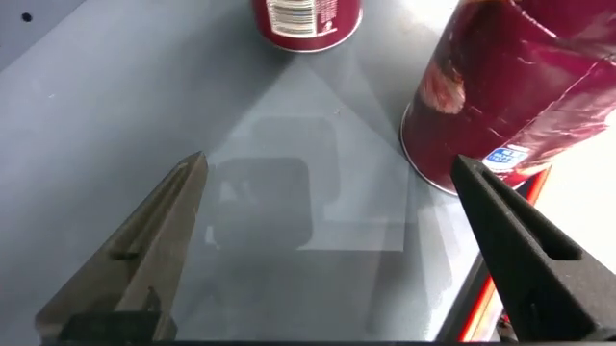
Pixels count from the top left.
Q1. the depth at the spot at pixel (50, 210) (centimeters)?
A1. From the viewpoint of this photo, the spot at pixel (50, 210) is 17.2 centimeters away.

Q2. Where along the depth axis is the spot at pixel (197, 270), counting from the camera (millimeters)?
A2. The spot at pixel (197, 270) lies at roughly 154 millimeters from the camera.

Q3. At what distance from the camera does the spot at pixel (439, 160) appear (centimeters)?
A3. The spot at pixel (439, 160) sits 14.4 centimeters from the camera.

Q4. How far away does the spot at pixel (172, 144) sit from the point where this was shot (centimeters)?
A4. Along the camera's viewing axis, the spot at pixel (172, 144) is 18.1 centimeters out.

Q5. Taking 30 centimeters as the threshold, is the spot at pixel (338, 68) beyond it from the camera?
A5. no

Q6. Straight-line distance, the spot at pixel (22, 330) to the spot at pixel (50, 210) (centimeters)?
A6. Between the spot at pixel (22, 330) and the spot at pixel (50, 210), the distance is 6.0 centimeters.

